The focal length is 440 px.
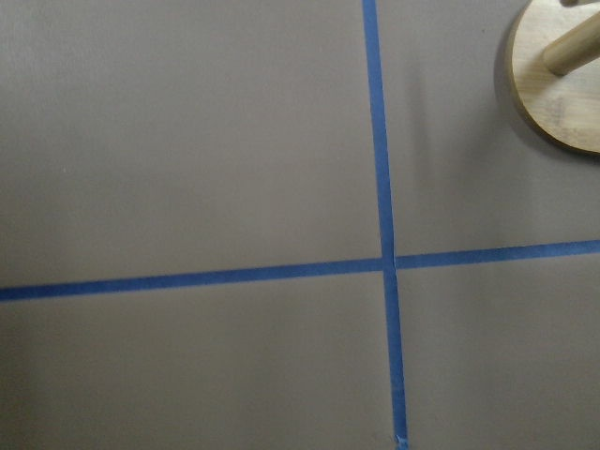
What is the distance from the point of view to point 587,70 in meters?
0.303

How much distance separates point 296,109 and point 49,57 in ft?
0.589

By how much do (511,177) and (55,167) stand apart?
32.8 cm

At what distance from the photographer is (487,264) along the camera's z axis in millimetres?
319

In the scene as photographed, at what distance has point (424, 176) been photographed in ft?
1.036

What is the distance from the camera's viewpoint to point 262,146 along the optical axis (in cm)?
31.3

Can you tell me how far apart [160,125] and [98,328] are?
0.153 meters

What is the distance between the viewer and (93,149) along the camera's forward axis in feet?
1.020

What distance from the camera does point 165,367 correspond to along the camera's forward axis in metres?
0.317

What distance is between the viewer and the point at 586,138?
0.305 meters

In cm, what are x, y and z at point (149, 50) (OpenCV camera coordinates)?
(-10.7, -12.6, 31.0)

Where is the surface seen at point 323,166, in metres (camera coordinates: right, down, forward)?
(0.017, -0.044, 0.314)

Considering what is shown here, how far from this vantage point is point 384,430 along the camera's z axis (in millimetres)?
321

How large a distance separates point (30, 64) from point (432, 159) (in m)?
0.295

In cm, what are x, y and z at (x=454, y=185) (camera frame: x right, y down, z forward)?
(11.1, -3.1, 31.6)

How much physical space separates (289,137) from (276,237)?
2.87 inches

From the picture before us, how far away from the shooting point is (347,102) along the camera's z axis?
313 millimetres

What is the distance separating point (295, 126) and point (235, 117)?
0.043m
